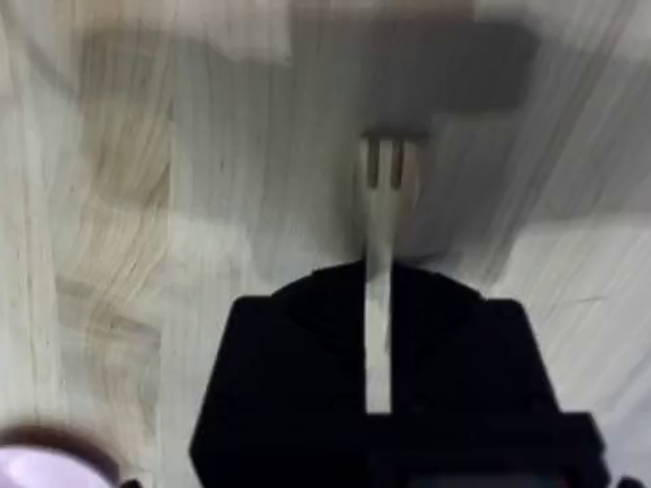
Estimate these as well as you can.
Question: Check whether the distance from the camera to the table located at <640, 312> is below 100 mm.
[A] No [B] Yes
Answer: A

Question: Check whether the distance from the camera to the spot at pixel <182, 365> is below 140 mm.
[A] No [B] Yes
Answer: A

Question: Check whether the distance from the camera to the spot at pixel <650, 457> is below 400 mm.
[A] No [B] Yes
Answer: B

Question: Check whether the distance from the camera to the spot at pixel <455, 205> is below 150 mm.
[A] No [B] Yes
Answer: A

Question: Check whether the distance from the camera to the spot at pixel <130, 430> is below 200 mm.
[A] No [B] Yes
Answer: A

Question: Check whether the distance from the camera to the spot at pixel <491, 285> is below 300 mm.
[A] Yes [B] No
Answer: A

